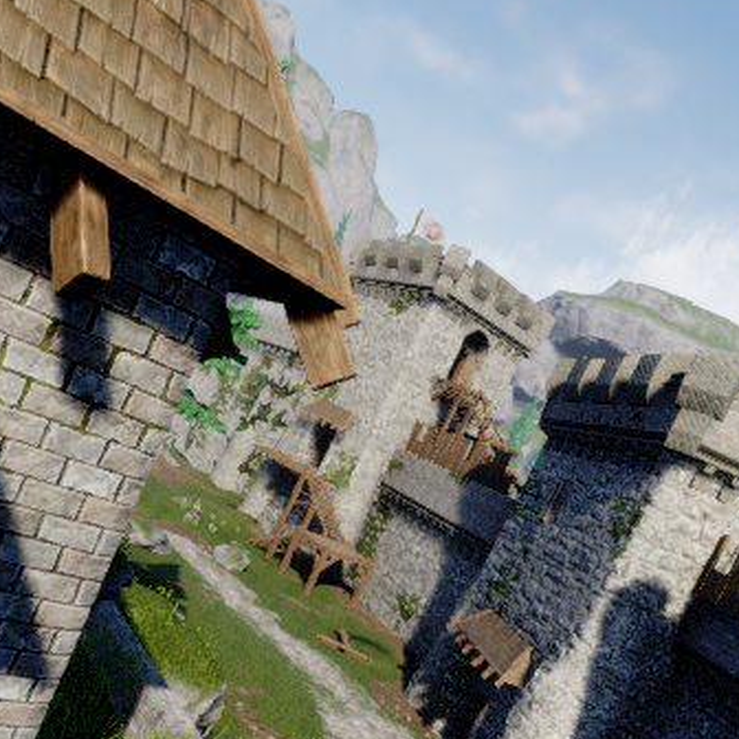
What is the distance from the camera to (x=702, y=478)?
23.9 metres

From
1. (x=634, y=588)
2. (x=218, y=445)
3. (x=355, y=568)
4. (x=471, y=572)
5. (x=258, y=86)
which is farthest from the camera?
(x=218, y=445)

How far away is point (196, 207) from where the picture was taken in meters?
3.74

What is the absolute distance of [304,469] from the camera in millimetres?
47571

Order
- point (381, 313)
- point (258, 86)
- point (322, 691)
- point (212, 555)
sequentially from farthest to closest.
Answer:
point (381, 313) → point (212, 555) → point (322, 691) → point (258, 86)

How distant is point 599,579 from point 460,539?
14.6 metres

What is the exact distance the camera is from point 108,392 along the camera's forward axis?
4.18 metres

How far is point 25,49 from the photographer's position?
131 inches

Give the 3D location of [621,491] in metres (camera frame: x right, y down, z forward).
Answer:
(8.67, 4.46, 25.72)

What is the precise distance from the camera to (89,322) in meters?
4.04

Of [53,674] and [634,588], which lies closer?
[53,674]

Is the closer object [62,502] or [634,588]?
[62,502]

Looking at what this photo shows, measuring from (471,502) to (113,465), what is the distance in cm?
3597

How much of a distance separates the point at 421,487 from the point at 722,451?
72.6 ft

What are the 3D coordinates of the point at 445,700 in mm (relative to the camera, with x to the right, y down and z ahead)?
(3227, 14208, 29091)

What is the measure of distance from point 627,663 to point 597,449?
27.4 ft

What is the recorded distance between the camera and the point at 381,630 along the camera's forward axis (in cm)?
3958

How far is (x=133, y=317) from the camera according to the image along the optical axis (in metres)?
4.20

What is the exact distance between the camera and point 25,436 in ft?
12.8

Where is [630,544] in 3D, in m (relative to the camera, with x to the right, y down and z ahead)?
(8.40, 5.87, 23.82)

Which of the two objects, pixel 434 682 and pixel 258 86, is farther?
pixel 434 682

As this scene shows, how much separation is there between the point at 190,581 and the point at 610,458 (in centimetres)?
1991

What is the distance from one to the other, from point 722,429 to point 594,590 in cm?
642
